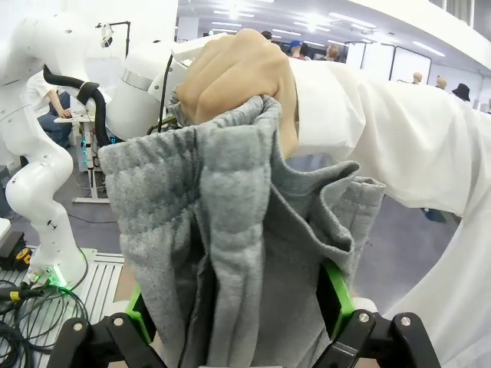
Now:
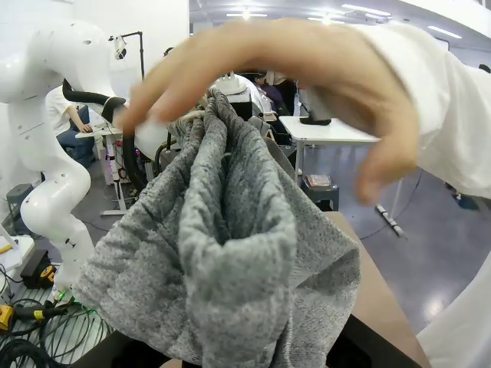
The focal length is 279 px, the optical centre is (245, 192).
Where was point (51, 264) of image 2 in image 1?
[27, 246]
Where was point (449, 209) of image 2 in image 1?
[416, 221]
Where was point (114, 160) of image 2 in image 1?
[90, 148]
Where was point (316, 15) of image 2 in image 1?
[302, 20]
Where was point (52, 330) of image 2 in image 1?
[27, 312]
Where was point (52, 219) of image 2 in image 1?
[35, 200]
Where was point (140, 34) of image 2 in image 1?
[128, 23]
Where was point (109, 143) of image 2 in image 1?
[86, 130]
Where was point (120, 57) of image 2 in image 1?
[106, 45]
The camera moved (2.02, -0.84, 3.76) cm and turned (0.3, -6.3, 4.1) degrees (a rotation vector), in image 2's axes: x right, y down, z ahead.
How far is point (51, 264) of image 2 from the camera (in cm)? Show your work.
In image 1: (27, 246)
Lens distortion: too large to triangulate
Depth by eye ≈ 78.5 cm
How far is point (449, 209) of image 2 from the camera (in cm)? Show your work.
In image 1: (416, 221)
Lens distortion: too large to triangulate
Depth by eye ≈ 243.0 cm
